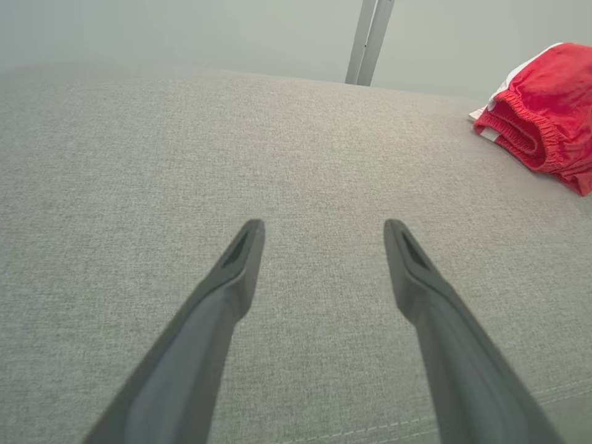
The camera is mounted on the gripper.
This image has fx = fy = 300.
**How far is pixel [540, 22] from where the picture was taken? (in cm) Answer in JSON.**
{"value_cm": 71.8}

**Which is the far one, pixel [45, 412] or pixel [11, 156]? Answer in JSON.**
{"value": "pixel [11, 156]"}

**Find the distance between pixel [79, 49] and the camera. (in cm) Answer in JSON.**
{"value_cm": 65.0}

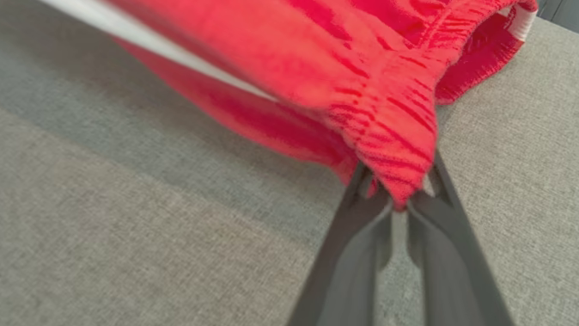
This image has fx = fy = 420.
**How far is pixel [553, 183] from where the picture was taken? (in cm) Answer in JSON.**
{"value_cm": 17.7}

**Find the distance between pixel [293, 251] and the camera. (in cm) Answer in JSON.**
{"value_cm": 17.6}

